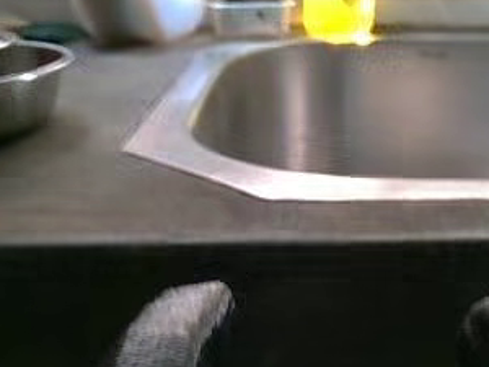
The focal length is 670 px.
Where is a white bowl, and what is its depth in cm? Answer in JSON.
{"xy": [111, 10], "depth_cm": 60.6}
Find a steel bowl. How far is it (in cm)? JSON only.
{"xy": [25, 77], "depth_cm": 31.3}
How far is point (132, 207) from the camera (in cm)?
24.6
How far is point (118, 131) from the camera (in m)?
0.348
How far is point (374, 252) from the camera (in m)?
0.214
